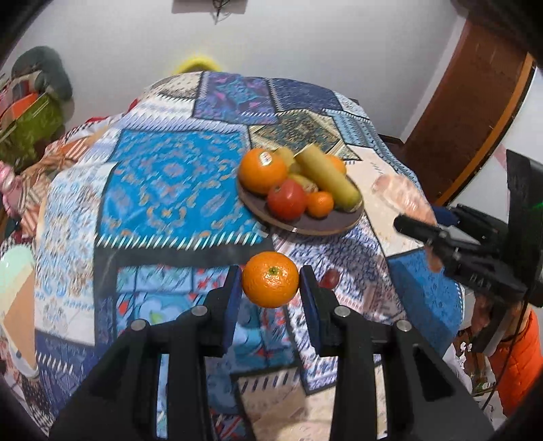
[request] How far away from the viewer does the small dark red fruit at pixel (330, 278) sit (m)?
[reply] About 0.227 m.
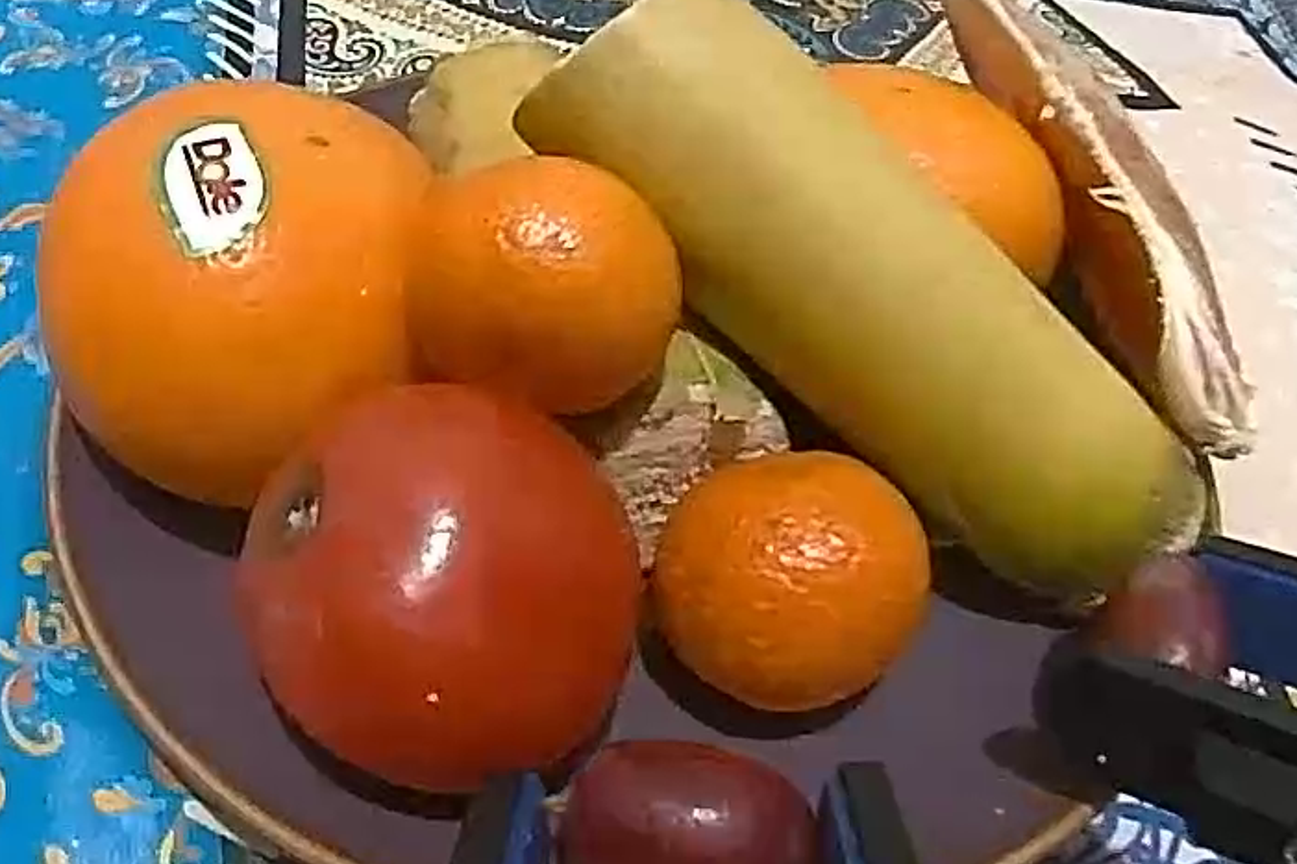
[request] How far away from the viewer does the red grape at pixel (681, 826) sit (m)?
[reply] About 0.116 m.
